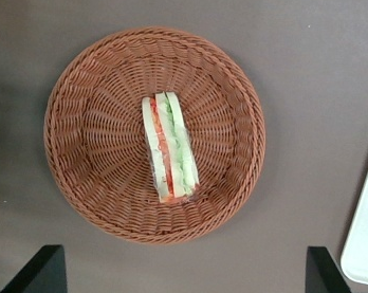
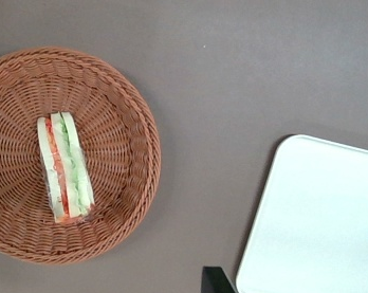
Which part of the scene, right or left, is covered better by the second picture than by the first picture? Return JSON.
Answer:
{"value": "right"}
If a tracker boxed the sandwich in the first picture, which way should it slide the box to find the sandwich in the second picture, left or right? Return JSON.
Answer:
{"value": "left"}
